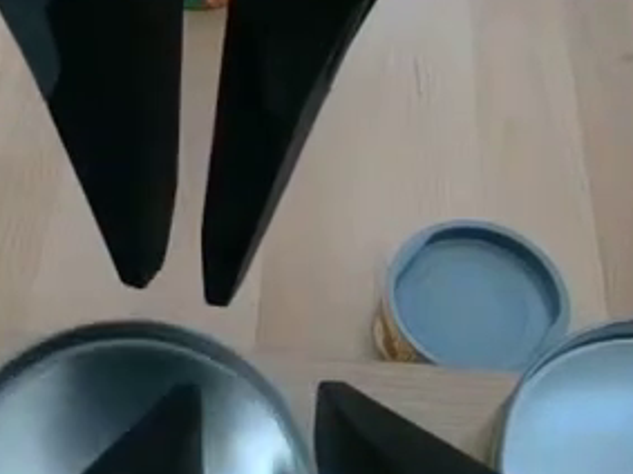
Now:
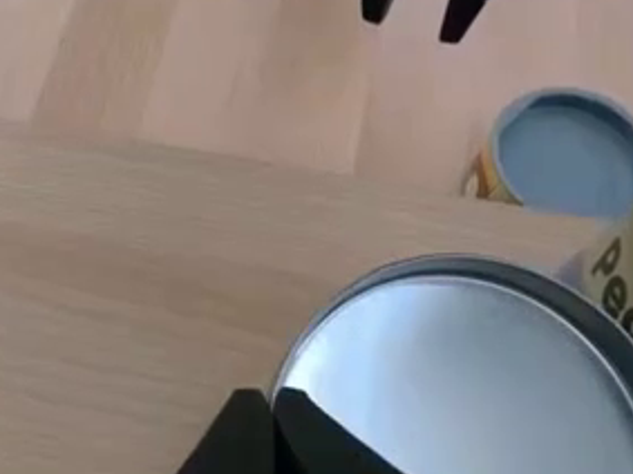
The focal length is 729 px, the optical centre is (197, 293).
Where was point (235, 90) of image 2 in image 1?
hidden
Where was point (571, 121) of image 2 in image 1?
[474, 254]
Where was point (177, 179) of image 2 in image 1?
hidden
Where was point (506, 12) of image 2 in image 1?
[404, 136]
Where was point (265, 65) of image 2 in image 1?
hidden
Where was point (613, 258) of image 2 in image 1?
out of view
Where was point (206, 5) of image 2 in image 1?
hidden
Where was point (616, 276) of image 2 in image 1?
out of view
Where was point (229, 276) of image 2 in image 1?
out of view
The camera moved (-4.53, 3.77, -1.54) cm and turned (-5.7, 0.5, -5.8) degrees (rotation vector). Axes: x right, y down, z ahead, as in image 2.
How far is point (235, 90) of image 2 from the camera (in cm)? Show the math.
Same point in image 1: hidden, so can't triangulate
Depth ~ 32.3 cm
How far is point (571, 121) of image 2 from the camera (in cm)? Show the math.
Same point in image 1: (474, 254)
Lens distortion: small
Without the rotation = (474, 254) rotated by (5.7, -0.5, 5.8) degrees = (475, 209)
Disparity in x = 475 - 571 = -96 px
Pixels from centre = 475 - 197 = 278 px
Depth = (focal length * move right - pixels from centre * move ahead) / disparity = (729 * (-4.53) - 278 * (-1.54)) / (-96) = (-3302.37 - (-428.12)) / (-96) = -2874.25 / (-96) = 29.9 cm
